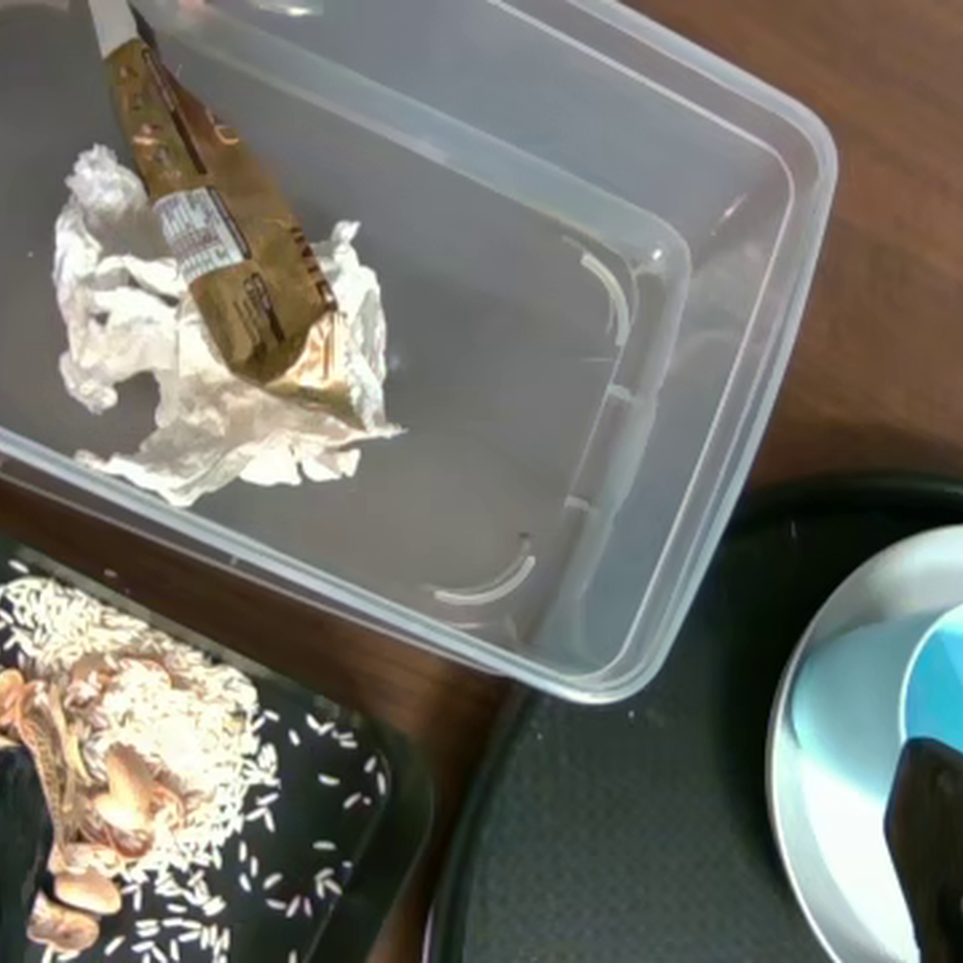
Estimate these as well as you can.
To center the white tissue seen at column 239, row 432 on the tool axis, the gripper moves 2.8 inches left and 1.2 inches down.
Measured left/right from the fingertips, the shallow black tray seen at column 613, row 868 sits 1.9 inches right.
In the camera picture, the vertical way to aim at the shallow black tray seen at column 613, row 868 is down.
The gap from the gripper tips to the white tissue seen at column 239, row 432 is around 7.4 inches.
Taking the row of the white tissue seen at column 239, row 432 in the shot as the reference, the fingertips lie below it.
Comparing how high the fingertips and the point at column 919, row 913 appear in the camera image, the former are higher.
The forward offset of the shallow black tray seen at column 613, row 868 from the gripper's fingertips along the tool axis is 5.7 inches.
